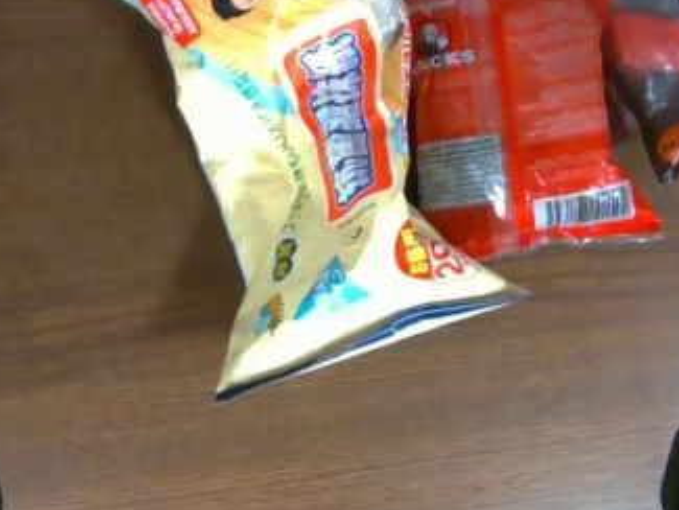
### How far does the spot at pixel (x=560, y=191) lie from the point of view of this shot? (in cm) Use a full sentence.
In camera coordinates, the spot at pixel (x=560, y=191) has a depth of 29.6 cm.

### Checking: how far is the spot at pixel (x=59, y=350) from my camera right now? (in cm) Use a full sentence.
In camera coordinates, the spot at pixel (x=59, y=350) has a depth of 31.5 cm.

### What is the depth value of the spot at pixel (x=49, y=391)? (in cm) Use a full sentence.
The spot at pixel (x=49, y=391) sits 31.3 cm from the camera.

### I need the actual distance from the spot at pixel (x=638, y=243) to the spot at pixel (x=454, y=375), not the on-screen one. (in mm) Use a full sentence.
In the real scene, the spot at pixel (x=638, y=243) and the spot at pixel (x=454, y=375) are separated by 118 mm, point to point.

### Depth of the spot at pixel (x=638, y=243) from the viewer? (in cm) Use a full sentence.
The spot at pixel (x=638, y=243) appears at a camera distance of 35.0 cm.

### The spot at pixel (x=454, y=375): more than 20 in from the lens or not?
Nope

